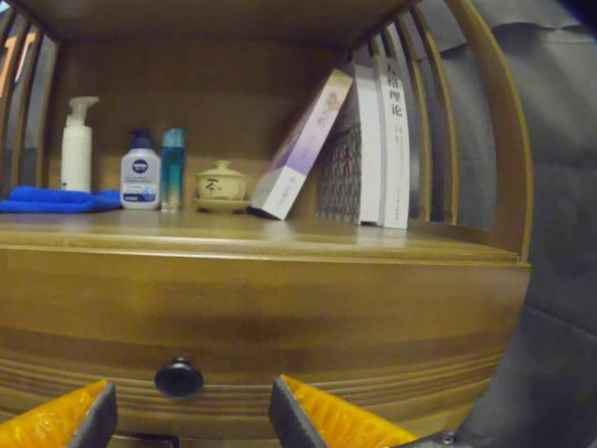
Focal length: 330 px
As far as I can tell, the white pump bottle at (77,146) is 371 millimetres from the camera.
The distance from the camera to the spot at pixel (281,230) minus the distance to the wooden cabinet at (18,321) comes out to 133 millimetres.
The camera is separated from the teal bottle at (173,167) by 455 millimetres.
The camera is separated from the small lidded ceramic cup at (221,183) by 429 millimetres.
The z-distance from the camera to the folded blue cloth at (54,199) is 311 millimetres.
